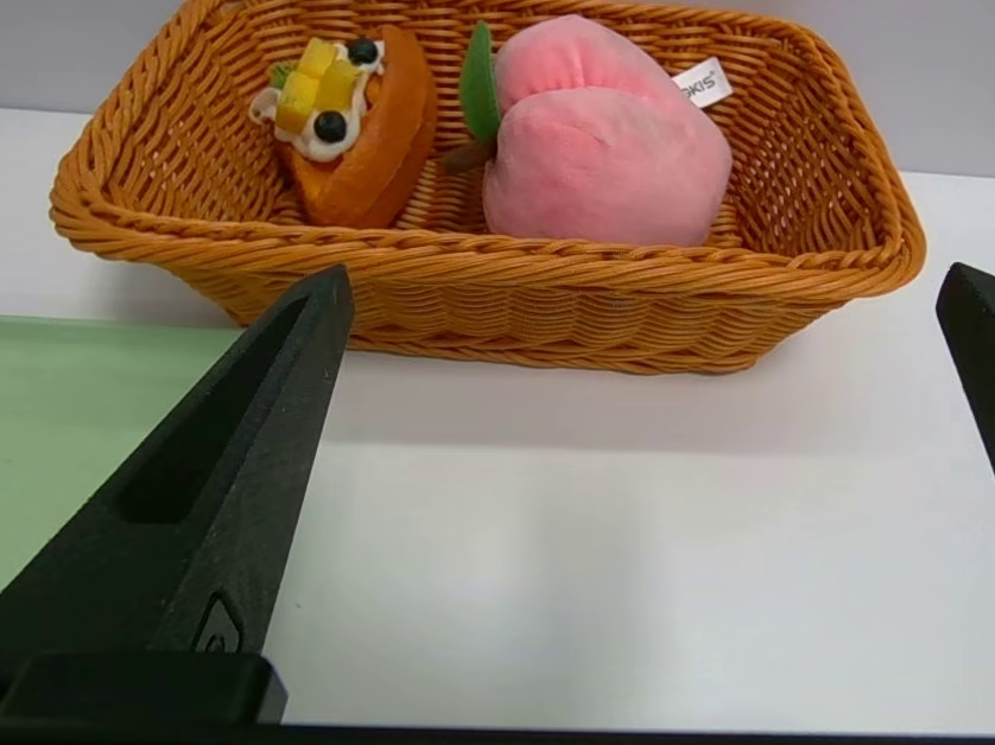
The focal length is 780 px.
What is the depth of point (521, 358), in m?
0.32
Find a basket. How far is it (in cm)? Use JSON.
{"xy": [208, 236], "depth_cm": 23.5}
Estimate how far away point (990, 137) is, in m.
0.45
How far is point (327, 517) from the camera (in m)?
0.27
